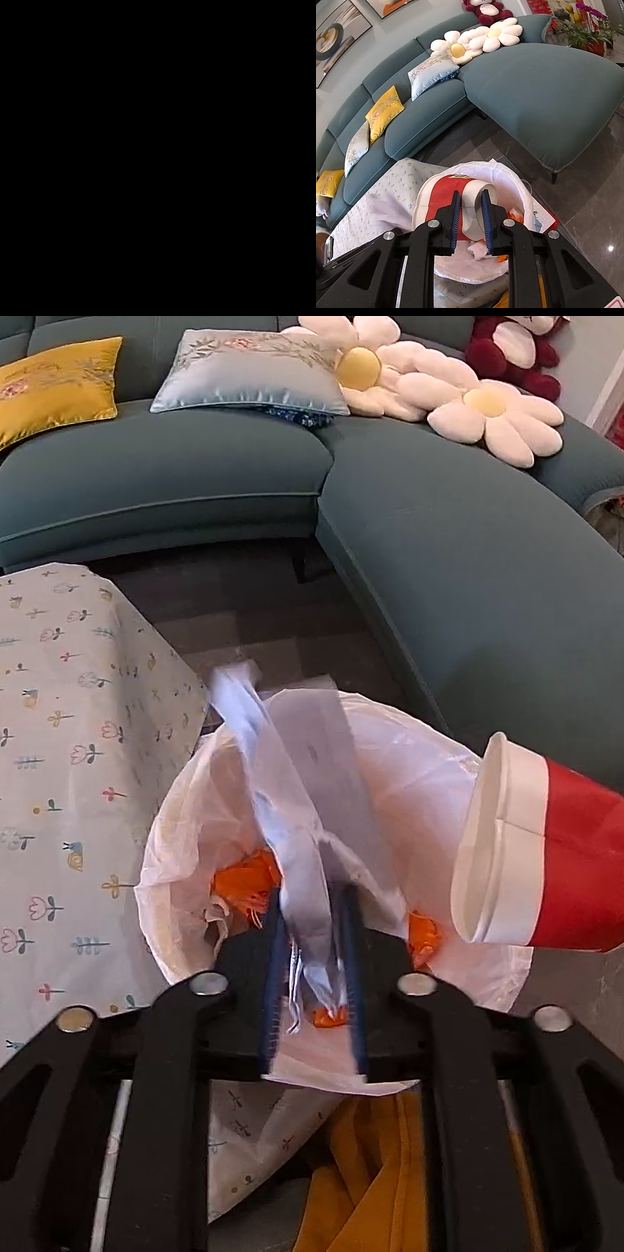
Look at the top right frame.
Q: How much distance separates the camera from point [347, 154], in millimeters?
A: Depth: 1014 millimeters.
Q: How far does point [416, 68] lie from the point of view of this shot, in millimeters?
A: Around 1073 millimeters.
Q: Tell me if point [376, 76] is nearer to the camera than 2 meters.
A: Yes
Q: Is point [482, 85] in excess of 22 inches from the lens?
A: Yes
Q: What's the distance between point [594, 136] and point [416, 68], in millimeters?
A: About 1338 millimeters, straight-line.
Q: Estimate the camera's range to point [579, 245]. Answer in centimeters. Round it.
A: That's 41 centimeters.
